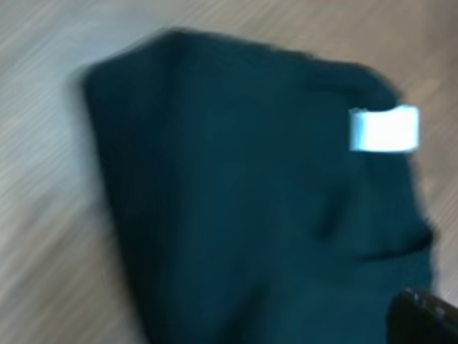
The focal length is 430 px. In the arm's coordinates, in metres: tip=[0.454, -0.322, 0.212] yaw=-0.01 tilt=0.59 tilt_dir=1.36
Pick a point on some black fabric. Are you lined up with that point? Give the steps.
Black fabric: pixel (274, 238)
Where the gripper would land: (144, 232)
Gap right in the picture: about 0.094 m
Gap up in the picture: about -0.003 m
Picture right, in the arm's axes = (cos(yaw), sin(yaw)) = (cos(-0.01), sin(-0.01)) = (1.000, -0.010)
Picture up, in the arm's axes = (-sin(yaw), cos(yaw)) = (0.010, 1.000)
Move = gap right * picture right + gap up * picture up = 0.094 * (1.000, -0.010) + (-0.003) * (0.010, 1.000) = (0.094, -0.004) m
Target = tip + move = (0.454, -0.322) + (0.094, -0.004) = (0.548, -0.326) m
Distance to move = sqrt(0.094^2 + (-0.004)^2) = 0.094 m
Lined up (within 0.02 m)? 0.094 >= 0.02, so no
